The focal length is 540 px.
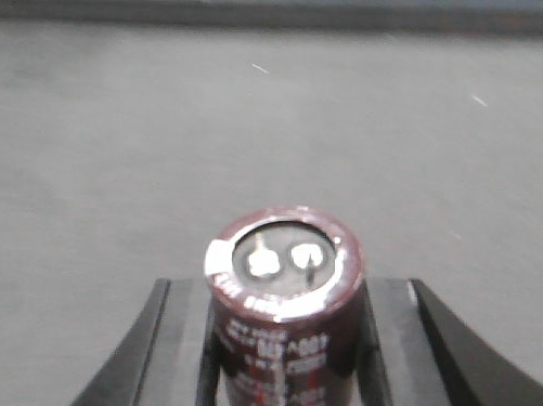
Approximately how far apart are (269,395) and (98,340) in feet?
1.280

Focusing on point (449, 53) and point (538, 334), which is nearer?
point (538, 334)

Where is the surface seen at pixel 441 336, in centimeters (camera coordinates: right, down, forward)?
(2.9, 2.3, 9.2)

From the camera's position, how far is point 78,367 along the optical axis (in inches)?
17.60

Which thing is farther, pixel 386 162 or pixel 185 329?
pixel 386 162

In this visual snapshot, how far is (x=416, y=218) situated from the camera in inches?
22.06

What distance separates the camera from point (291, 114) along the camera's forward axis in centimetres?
68.8

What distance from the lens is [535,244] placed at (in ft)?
1.753

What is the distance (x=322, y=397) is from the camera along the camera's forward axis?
112 mm

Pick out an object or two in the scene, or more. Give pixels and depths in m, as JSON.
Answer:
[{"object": "grey mat", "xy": [70, 170], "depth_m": 0.619}, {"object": "cylindrical capacitor", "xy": [284, 310], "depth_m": 0.098}]

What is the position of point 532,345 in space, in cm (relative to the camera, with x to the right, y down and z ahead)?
(22.1, 12.1, 45.8)

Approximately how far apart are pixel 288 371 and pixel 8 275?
0.479 meters

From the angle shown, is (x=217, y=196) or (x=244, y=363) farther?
(x=217, y=196)

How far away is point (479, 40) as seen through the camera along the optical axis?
803 millimetres

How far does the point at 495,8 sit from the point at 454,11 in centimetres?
6.0

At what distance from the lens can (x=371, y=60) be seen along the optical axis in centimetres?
77.1

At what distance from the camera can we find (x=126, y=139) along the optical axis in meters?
0.658

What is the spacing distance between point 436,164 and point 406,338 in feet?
1.813
